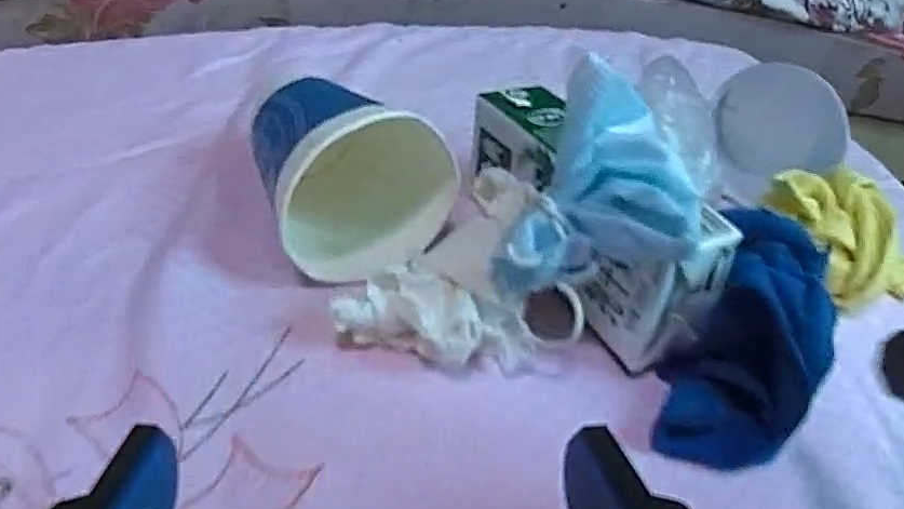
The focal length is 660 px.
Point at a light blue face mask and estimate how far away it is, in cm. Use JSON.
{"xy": [621, 195], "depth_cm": 18.9}
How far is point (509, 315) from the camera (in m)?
0.224
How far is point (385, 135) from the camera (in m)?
0.240
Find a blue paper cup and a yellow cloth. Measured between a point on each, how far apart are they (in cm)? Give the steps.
Blue paper cup: pixel (363, 179), depth ≈ 25.1 cm
Yellow cloth: pixel (844, 209), depth ≈ 24.4 cm
Offset in the image plane ≈ 22.1 cm
Depth offset = 25.1 - 24.4 = 0.7 cm
Distance = sqrt(offset in the image plane^2 + depth offset^2) = sqrt(22.1^2 + 0.7^2) = 22.1 cm
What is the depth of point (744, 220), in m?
0.235
